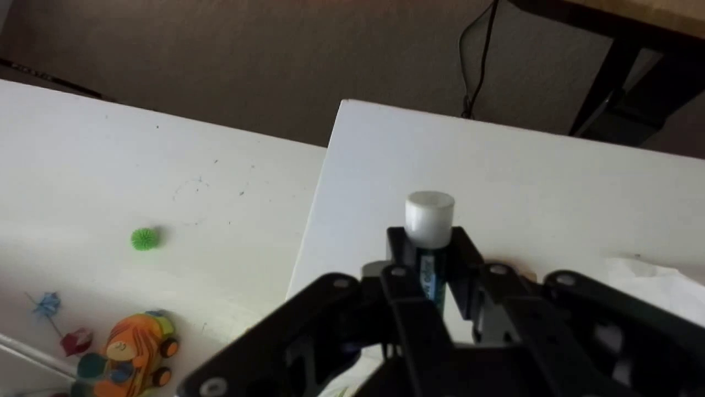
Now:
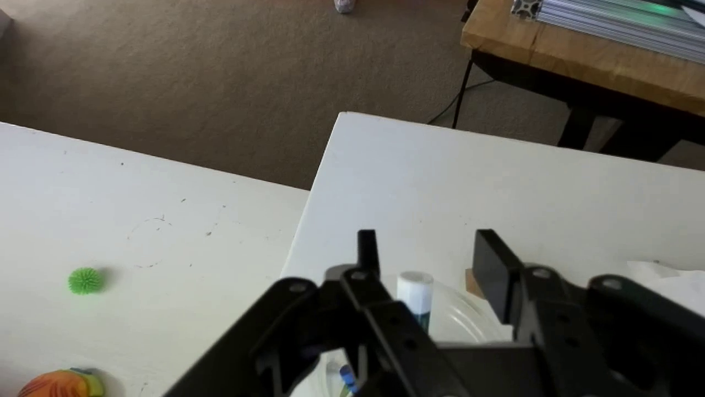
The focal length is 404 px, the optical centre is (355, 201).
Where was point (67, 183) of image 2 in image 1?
[112, 148]
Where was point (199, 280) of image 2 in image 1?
[237, 236]
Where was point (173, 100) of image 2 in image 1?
[198, 23]
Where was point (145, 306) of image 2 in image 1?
[196, 259]
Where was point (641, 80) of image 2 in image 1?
[684, 16]
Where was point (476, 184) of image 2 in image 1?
[472, 177]
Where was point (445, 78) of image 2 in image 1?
out of view
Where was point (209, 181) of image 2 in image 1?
[236, 143]
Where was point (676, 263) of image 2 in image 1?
[659, 257]
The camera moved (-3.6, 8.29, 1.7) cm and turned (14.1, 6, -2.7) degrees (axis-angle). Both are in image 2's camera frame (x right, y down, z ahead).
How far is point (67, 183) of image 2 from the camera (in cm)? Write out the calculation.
Same point in image 1: (112, 148)
Lens distortion: small
Without the rotation = (112, 148) rotated by (-14.1, -6, 2.7) degrees = (52, 235)
Shift in y = 235 − 183 = 52 px
Pixels from centre = 235 − 201 = 34 px
Depth = (focal length × move down − pixels from centre × move ahead) ÷ shift = (404 × 8.29 − 34 × 1.7) ÷ 52 = (3349.16 − 57.8) ÷ 52 = 3291.36 ÷ 52 = 63.3 cm
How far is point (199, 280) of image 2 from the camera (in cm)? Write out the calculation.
Same point in image 1: (237, 236)
Lens distortion: small
Without the rotation = (237, 236) rotated by (-14.1, -6, 2.7) degrees = (177, 337)
Shift in y = 337 − 280 = 57 px
Pixels from centre = 337 − 201 = 136 px
Depth = (focal length × move down − pixels from centre × move ahead) ÷ shift = (404 × 8.29 − 136 × 1.7) ÷ 57 = (3349.16 − 231.2) ÷ 57 = 3117.96 ÷ 57 = 54.7 cm
